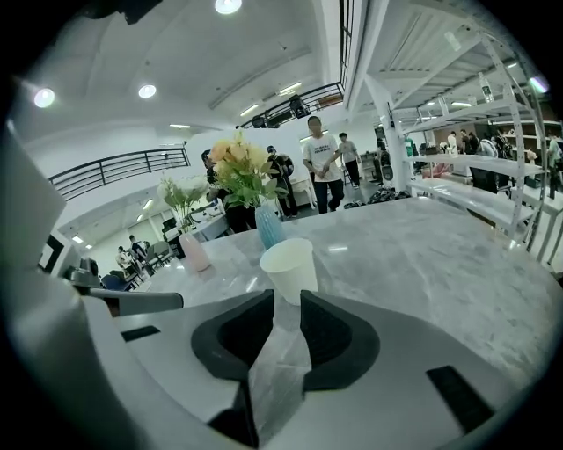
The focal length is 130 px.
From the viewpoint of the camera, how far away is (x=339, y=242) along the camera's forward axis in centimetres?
27.5

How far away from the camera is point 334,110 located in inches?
133.51

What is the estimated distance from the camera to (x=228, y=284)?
0.267 m

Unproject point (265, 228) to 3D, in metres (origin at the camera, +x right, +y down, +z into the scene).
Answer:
(-0.042, 0.003, 0.273)

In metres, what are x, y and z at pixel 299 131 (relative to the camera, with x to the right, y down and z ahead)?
(0.479, -3.282, 3.949)

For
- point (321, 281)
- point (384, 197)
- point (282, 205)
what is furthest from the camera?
point (282, 205)

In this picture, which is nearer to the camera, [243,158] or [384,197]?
[243,158]

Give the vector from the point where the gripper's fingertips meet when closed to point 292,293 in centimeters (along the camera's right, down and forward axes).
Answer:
(1.6, 2.9, 5.0)

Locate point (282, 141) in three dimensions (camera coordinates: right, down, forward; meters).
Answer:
(-0.069, -2.222, 3.104)

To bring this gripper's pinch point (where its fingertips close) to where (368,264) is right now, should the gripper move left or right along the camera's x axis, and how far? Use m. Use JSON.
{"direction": "right", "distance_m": 0.138}

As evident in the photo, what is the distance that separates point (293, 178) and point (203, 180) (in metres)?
3.187

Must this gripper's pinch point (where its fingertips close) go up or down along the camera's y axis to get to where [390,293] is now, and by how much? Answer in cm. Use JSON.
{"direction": "down", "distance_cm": 2.9}

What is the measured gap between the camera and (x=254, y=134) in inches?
122.12

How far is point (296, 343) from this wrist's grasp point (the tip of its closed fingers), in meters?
0.079

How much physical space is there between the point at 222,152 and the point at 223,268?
291 mm

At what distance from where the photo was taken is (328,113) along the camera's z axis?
138.14 inches

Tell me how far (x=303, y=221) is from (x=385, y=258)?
30.9 cm

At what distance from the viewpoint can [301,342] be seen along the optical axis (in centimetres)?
11.9

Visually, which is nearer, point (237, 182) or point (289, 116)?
point (237, 182)

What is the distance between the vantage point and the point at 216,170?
0.279 metres

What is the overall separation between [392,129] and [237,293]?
2842 millimetres

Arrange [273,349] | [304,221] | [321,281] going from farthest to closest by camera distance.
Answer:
[304,221] > [321,281] > [273,349]

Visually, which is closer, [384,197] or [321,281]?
[321,281]

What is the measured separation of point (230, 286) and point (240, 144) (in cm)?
30.4

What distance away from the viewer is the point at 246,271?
0.967 feet

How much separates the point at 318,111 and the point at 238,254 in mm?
5354

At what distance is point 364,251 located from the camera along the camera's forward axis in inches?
8.58
